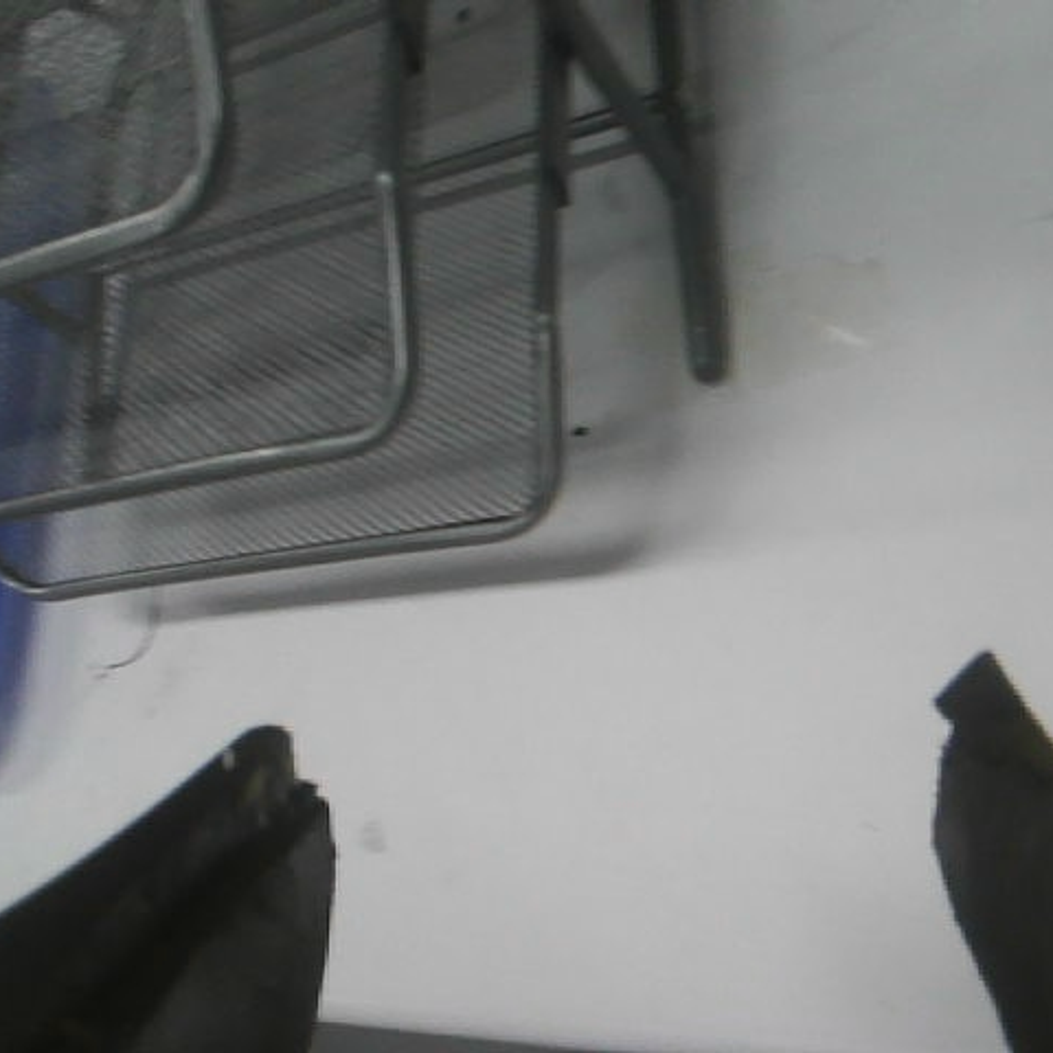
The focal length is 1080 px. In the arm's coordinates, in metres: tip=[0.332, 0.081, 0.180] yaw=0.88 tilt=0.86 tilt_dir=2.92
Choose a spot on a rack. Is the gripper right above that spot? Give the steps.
Rack: pixel (227, 170)
Going straight down, the gripper lands at: (969, 872)
Error right in the picture ≈ -0.086 m
Error up in the picture ≈ 0.123 m
Picture right, in the arm's axes = (cos(yaw), sin(yaw)) = (cos(0.88), sin(0.88)) = (0.637, 0.771)
Picture up, in the arm's axes = (-sin(yaw), cos(yaw)) = (-0.771, 0.637)
Move = error right × picture right + error up × picture up = -0.086 × (0.637, 0.771) + 0.123 × (-0.771, 0.637) = (-0.150, 0.012) m
New position = tip + move = (0.332, 0.081) + (-0.150, 0.012) = (0.182, 0.093) m
Distance to move = √((-0.150)² + 0.012²) = 0.150 m
Lined up (within 0.02 m)? 0.150 ≥ 0.02, so no
